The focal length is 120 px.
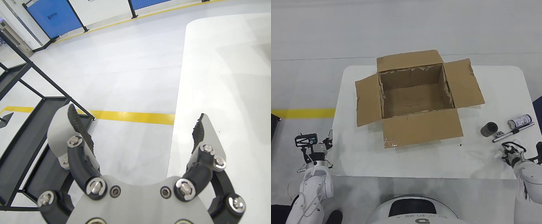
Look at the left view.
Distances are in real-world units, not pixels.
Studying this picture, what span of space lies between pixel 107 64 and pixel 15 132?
1561 mm

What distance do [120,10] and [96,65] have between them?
1681 mm

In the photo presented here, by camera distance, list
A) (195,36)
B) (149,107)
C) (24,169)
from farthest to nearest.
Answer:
(149,107), (24,169), (195,36)

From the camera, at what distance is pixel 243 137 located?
0.193 meters

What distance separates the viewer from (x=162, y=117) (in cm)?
98.9

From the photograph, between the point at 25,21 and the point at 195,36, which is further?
the point at 25,21

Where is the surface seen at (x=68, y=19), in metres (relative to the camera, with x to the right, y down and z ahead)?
(-1.725, -2.352, 2.928)

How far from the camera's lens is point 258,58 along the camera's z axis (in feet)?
0.855

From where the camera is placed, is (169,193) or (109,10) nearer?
(169,193)

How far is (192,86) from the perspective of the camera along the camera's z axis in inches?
10.92

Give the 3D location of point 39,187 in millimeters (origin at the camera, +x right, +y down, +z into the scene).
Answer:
(-760, 598, 921)

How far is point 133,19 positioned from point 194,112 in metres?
2.914

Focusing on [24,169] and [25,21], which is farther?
[25,21]

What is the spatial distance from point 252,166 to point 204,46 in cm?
32.2

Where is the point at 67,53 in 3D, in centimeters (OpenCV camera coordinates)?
(-146.1, -124.4, 251.2)

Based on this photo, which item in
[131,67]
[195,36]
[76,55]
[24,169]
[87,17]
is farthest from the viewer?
[87,17]

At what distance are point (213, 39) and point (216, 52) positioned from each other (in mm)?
63

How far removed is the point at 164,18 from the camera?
1.993m

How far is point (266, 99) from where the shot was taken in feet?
0.679

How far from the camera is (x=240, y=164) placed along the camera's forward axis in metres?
0.177

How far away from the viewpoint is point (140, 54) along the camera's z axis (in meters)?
1.594

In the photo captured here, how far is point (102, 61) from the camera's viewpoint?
5.923ft

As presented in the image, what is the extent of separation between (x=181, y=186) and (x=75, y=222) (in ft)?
0.175
